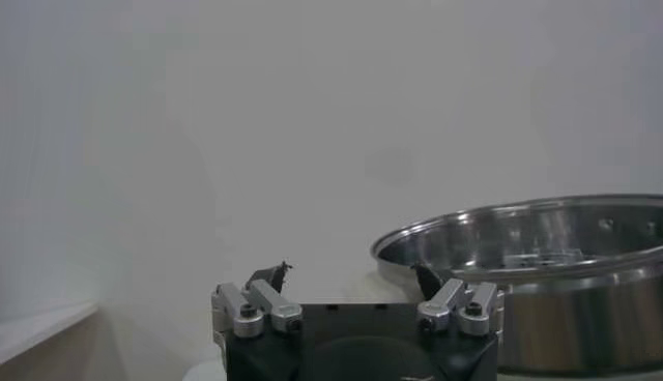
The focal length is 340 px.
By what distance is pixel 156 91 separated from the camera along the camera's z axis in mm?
610

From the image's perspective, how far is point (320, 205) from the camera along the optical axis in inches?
25.26

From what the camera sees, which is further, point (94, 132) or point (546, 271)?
point (94, 132)

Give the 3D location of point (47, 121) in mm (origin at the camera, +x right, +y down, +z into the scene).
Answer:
(-515, -126, 606)

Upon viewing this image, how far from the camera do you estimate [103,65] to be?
1.972ft

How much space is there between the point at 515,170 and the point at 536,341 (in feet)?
1.624

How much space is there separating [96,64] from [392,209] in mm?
594

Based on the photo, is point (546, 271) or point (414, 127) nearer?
point (546, 271)

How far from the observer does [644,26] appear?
620 mm

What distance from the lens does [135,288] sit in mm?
646

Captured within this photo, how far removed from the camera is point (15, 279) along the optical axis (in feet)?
2.077

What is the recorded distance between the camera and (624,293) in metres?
0.208

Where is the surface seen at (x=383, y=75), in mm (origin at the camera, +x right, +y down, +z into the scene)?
(92, -213, 621)

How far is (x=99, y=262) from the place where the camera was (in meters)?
0.637

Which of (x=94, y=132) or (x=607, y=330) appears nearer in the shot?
(x=607, y=330)

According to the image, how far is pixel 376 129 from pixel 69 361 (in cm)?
73.9

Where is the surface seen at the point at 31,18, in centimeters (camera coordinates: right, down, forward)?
(-52.2, -30.1, 58.6)

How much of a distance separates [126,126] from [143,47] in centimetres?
14.5

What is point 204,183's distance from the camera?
2.069ft

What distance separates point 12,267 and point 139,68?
0.441 meters

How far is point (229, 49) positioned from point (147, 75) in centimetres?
15.4
